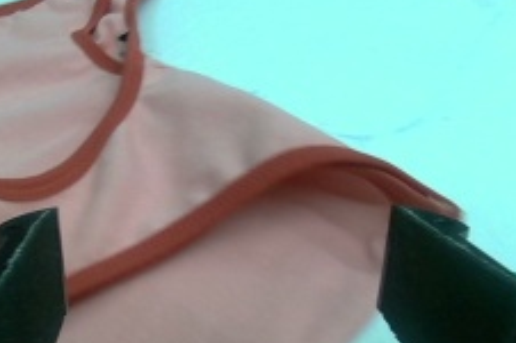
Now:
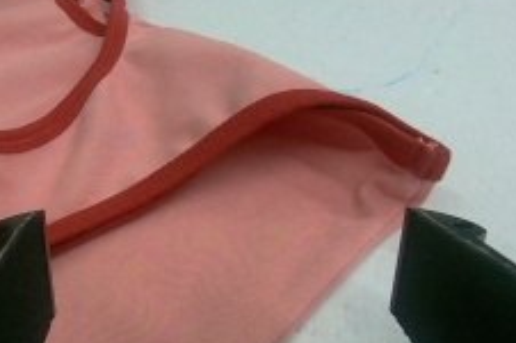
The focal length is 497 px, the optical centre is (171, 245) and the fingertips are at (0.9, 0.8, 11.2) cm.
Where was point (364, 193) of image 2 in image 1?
[376, 246]
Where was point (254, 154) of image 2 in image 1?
[269, 204]
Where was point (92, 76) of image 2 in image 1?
[110, 121]
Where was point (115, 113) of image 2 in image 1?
[132, 159]
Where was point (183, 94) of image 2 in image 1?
[200, 143]
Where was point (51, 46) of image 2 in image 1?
[67, 83]
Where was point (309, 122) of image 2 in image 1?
[324, 176]
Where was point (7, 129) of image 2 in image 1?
[28, 176]
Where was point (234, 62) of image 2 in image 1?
[250, 113]
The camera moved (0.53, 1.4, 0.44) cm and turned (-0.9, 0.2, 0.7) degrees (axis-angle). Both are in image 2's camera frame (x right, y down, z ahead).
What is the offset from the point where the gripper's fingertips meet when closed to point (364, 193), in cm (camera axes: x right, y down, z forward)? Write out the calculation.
In image 1: (376, 246)
Lens distortion: small
Without the rotation = (376, 246) rotated by (0.9, -0.2, -0.7) degrees = (374, 236)
Disparity in y = 236 - 193 = 43 px
Pixels from centre = 236 - 245 = -9 px
Depth = (focal length · move down - pixels from centre · move ahead) / disparity = (497 · 1.4 - (-9) · 0.44) / 43 = (695.8 - (-3.96)) / 43 = 699.76 / 43 = 16.3 cm
Right of the camera = (x - centre x) · depth / focal length = (364 - 171) · 16.3 / 497 = 6.3 cm
Down from the camera = (y - centre y) · depth / focal length = (193 - 245) · 16.3 / 497 = -1.7 cm
Offset = (right, down, depth) - fingertips = (6.3, -1.7, 16.3) - (0.9, 0.8, 11.2) = (5.4, -2.5, 5.1) cm
Would the fingertips close on that exact spot? no
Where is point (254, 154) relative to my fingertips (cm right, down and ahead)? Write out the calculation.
In image 1: (269, 204)
Lens distortion: small
Without the rotation = (269, 204) rotated by (0.9, -0.2, -0.7) degrees = (267, 195)
Disparity in y = 195 - 154 = 41 px
Pixels from centre = 195 - 245 = -50 px
Depth = (focal length · move down - pixels from centre · move ahead) / disparity = (497 · 1.4 - (-50) · 0.44) / 41 = (695.8 - (-22)) / 41 = 717.8 / 41 = 17.5 cm
Right of the camera = (x - centre x) · depth / focal length = (254 - 171) · 17.5 / 497 = 2.9 cm
Down from the camera = (y - centre y) · depth / focal length = (154 - 245) · 17.5 / 497 = -3.2 cm
Offset = (right, down, depth) - fingertips = (2.9, -3.2, 17.5) - (0.9, 0.8, 11.2) = (2.0, -4.0, 6.3) cm
Would the fingertips close on that exact spot? no
